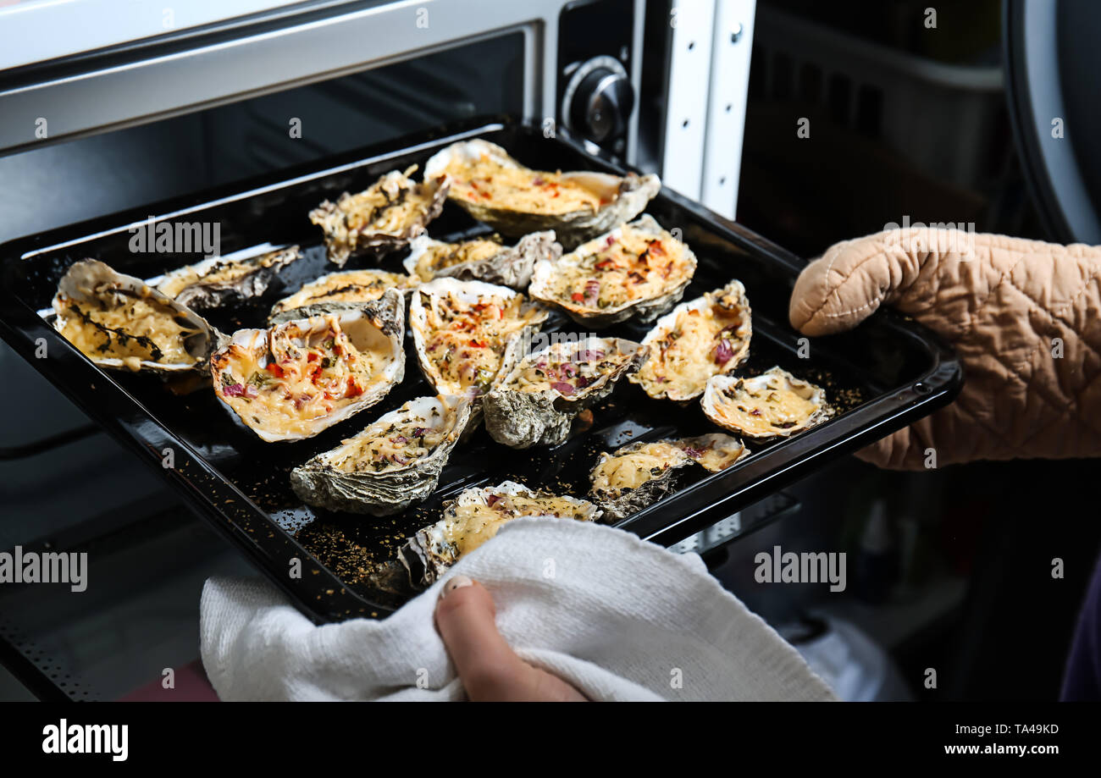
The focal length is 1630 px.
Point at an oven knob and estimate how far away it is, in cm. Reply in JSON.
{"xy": [601, 105], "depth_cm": 88.9}
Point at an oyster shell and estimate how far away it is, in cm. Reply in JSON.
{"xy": [539, 194], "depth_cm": 85.8}
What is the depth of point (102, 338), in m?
0.746
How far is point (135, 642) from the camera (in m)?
0.767
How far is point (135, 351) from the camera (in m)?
0.740
